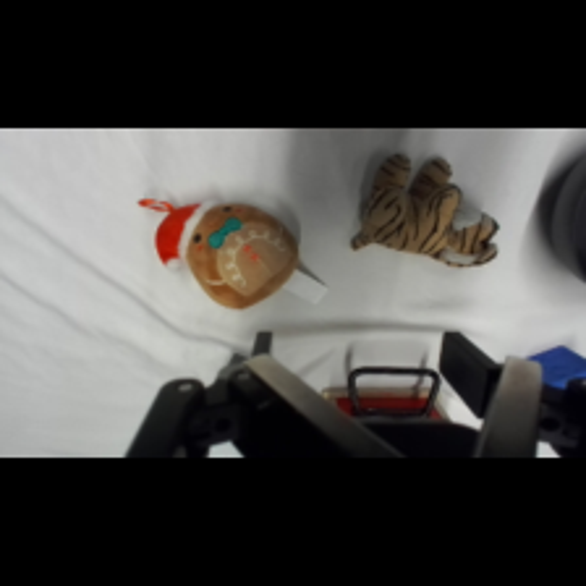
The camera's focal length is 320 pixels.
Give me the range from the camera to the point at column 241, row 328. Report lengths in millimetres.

389 mm

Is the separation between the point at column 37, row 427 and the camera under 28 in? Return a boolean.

true

